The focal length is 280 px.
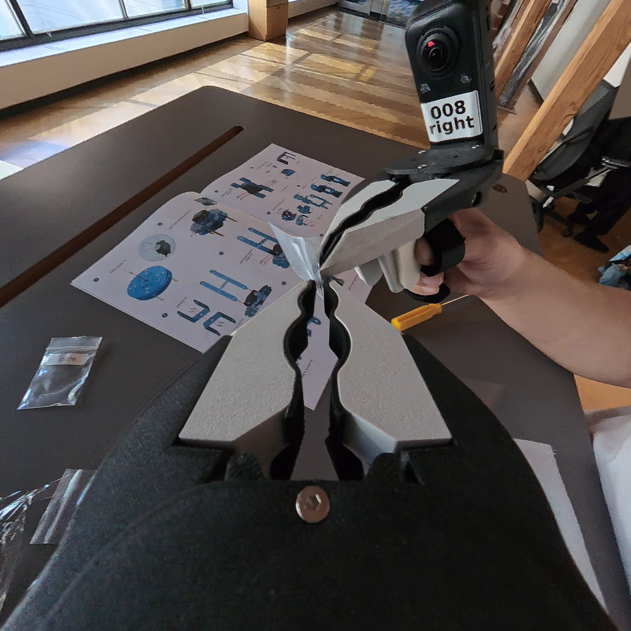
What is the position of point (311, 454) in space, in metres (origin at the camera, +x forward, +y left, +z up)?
(0.238, 0.003, -0.115)

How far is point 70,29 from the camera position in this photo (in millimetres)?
2754

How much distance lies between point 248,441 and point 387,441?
0.03 meters

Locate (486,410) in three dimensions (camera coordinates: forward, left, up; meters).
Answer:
(0.070, -0.043, -0.024)

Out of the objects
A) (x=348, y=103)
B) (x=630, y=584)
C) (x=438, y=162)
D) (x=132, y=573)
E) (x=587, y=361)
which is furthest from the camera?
(x=348, y=103)

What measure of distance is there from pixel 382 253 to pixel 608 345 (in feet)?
0.93

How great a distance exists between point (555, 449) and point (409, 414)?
30.3cm

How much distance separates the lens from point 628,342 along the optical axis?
0.868 feet

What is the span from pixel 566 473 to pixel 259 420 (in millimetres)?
326

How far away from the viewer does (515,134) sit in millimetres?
3837

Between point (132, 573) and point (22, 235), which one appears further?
point (22, 235)

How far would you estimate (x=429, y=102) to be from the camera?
0.629 ft

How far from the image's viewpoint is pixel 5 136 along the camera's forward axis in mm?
2241

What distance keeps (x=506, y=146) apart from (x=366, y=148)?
4140 millimetres

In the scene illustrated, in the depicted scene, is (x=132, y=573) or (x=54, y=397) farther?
(x=54, y=397)

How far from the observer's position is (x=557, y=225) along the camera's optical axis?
2596 millimetres

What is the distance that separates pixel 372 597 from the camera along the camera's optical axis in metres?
0.04

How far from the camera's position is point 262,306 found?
31.1 centimetres

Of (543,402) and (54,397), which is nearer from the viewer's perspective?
(54,397)

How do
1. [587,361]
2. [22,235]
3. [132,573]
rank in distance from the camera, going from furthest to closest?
[22,235], [587,361], [132,573]

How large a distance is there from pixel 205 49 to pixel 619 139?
16.969 ft

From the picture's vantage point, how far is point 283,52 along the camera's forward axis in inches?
179.67

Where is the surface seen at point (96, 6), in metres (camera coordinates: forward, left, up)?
(2.913, 2.293, 3.257)
